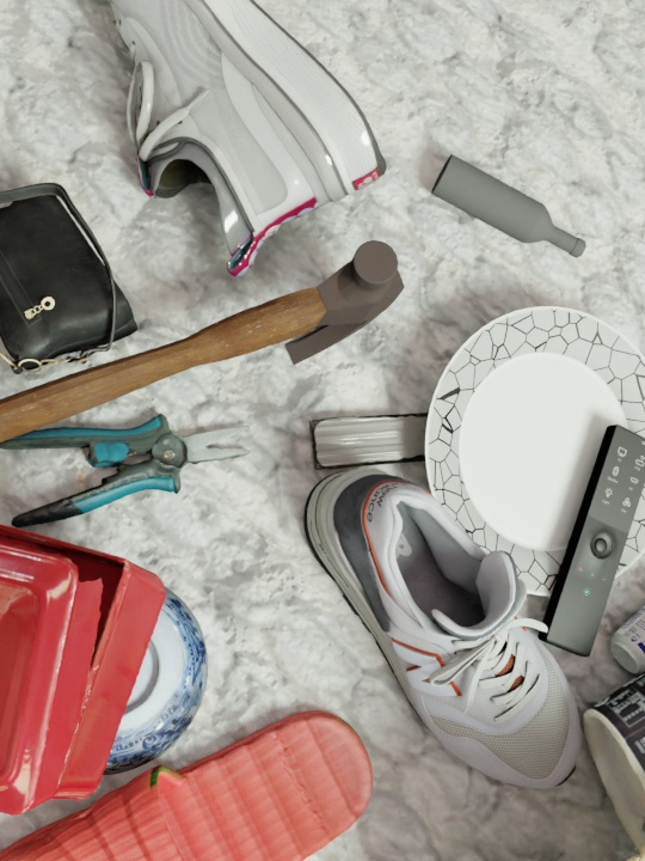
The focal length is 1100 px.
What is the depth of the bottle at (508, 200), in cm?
75.8
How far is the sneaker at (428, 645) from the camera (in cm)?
63.7
